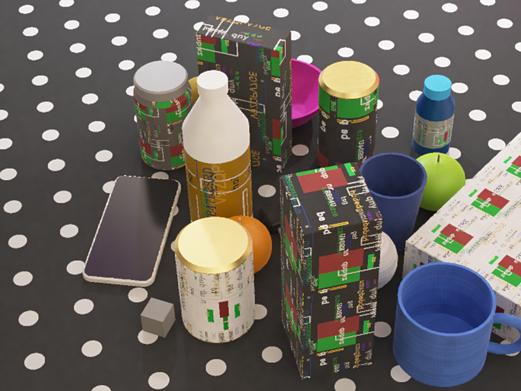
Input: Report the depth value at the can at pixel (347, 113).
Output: 1.15m.
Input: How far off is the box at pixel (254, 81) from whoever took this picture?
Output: 1.15m.
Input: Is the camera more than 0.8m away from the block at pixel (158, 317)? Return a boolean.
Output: True
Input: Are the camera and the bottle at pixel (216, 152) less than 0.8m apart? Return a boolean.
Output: False
